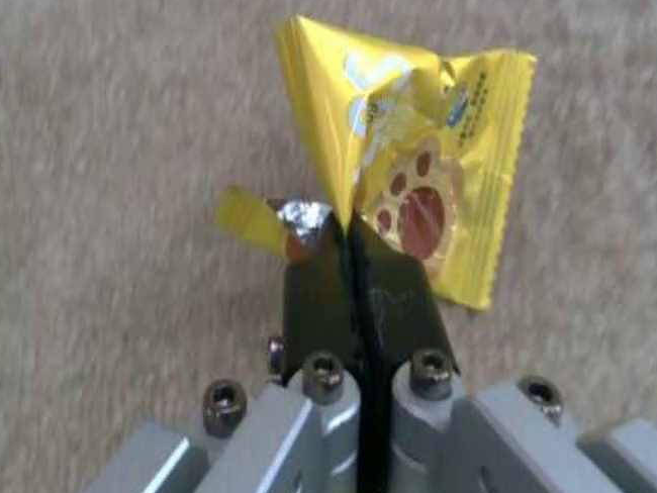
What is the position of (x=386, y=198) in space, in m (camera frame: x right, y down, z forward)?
(0.017, -0.011, 0.148)

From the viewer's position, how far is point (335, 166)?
0.133 meters

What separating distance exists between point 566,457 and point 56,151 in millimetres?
160

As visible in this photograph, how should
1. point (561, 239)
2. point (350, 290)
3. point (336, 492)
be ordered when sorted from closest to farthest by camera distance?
point (336, 492), point (350, 290), point (561, 239)

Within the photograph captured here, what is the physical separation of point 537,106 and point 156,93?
0.393 ft

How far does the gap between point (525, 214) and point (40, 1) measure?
0.154m

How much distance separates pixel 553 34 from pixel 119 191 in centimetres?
14.5

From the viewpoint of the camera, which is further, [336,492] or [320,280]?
[320,280]

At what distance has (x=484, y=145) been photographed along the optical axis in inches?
5.79

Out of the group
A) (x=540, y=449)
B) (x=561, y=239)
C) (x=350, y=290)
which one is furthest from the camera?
(x=561, y=239)

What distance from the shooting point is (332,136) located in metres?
0.131

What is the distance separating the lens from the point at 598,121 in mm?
154

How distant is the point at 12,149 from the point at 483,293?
0.157 m

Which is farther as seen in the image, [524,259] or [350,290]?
[524,259]

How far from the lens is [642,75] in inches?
6.27

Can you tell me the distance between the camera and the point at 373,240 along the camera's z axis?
5.07 inches

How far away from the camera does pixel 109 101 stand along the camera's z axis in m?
0.159

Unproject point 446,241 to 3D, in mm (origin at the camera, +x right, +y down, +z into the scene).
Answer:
(35, -1, 150)

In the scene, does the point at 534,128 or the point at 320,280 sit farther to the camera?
the point at 534,128

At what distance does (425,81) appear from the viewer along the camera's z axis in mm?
137

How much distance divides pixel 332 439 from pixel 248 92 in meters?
0.096

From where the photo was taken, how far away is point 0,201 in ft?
0.521

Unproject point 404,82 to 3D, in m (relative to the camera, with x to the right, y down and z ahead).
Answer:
(0.020, -0.033, 0.135)
